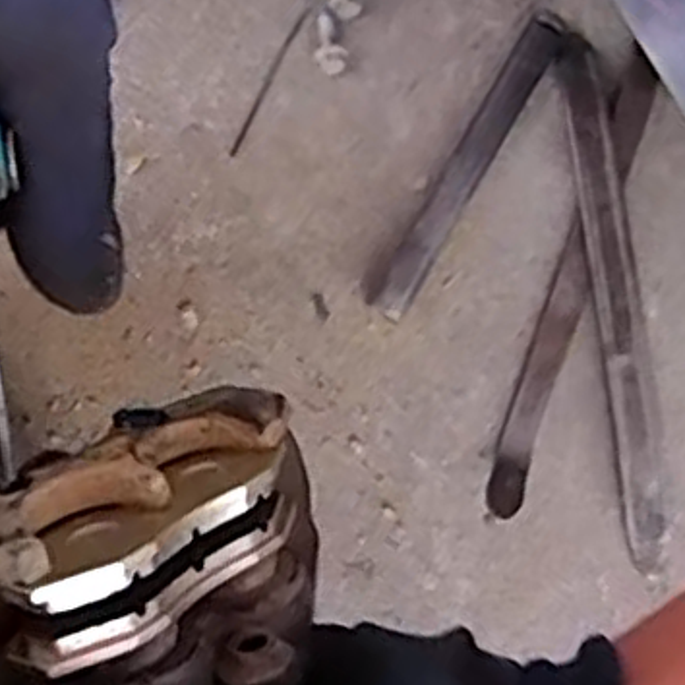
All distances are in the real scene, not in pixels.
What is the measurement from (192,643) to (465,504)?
353 mm

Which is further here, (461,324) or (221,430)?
(461,324)

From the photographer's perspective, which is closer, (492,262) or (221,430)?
(221,430)

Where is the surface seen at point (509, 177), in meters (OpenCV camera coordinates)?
(0.090, -0.089, 0.593)

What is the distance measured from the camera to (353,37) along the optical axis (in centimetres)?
60.1

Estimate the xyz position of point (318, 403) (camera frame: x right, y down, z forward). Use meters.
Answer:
(-0.013, 0.031, 0.578)

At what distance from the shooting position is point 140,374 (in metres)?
0.581

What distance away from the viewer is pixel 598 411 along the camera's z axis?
0.575 meters

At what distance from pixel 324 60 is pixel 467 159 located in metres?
0.094

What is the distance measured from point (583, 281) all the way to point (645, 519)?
12.4 cm

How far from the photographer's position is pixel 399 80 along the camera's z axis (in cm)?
60.1

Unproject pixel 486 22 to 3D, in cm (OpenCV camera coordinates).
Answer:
(7.9, -17.6, 60.3)

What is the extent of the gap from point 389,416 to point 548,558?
4.21 inches

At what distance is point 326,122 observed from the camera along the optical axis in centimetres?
59.8

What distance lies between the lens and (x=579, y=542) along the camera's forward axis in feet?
1.866

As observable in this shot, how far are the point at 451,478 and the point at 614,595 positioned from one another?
0.099 m

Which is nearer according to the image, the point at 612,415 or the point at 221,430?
the point at 221,430

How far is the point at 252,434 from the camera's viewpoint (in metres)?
0.259

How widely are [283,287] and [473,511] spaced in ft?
0.499

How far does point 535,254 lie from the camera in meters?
0.586

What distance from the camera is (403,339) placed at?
58.3cm
